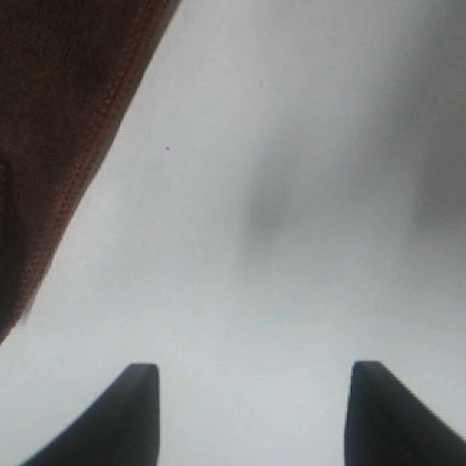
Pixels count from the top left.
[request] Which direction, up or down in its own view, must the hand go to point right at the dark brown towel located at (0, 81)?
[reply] Move the hand up.
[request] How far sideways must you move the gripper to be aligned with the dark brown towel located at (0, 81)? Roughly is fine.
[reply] Close to 0.06 metres to the left.
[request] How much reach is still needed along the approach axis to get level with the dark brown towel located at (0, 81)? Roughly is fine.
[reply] Approximately 0.06 metres.
